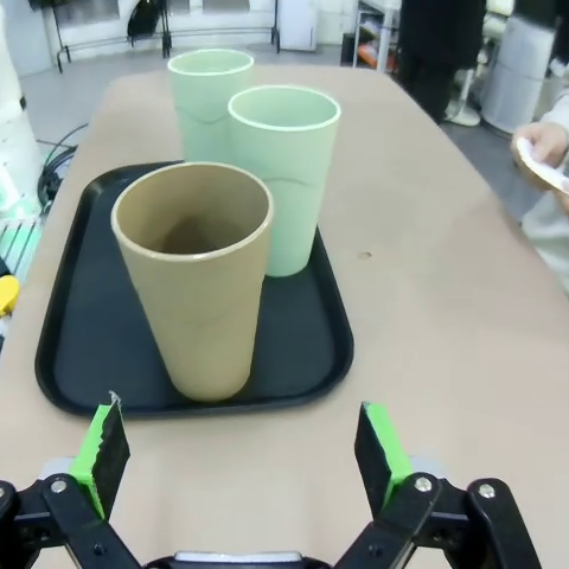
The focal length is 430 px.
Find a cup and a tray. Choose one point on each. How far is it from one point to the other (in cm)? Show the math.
Cup: at (190, 222), depth: about 28.0 cm
Tray: at (97, 350), depth: about 35.2 cm
Difference in the image plane: about 12.9 cm
Depth difference = 35.2 - 28.0 = 7.2 cm
Distance = sqrt(difference in the image plane^2 + depth difference^2) = sqrt(12.9^2 + 7.2^2) = 14.8 cm
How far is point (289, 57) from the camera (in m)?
3.369
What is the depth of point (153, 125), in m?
0.634
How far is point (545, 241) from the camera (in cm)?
51.0
